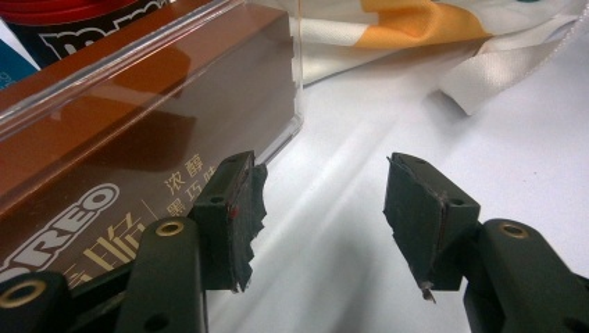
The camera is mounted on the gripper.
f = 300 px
the spot at pixel (x=545, y=128) depth value ... 156 mm
the spot at pixel (x=35, y=163) depth value ... 71 mm
depth of the spot at pixel (x=27, y=257) ... 74 mm
the spot at pixel (x=331, y=179) z distance from camera ... 141 mm
